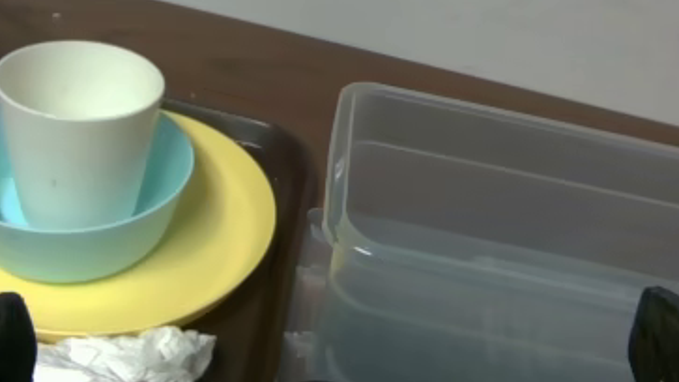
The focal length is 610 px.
Which way should the light blue bowl near (x=83, y=255) be pushed to move it toward the middle of the photo, left or right? right
Which side of the gripper, right or left, faces away from the cup in the camera image? right
Which way should the wrist camera pan, right or left, to push the cup out of the image soonest? right
Which side of the image centre is crowded by the yellow plate near (x=161, y=293), left or right? left
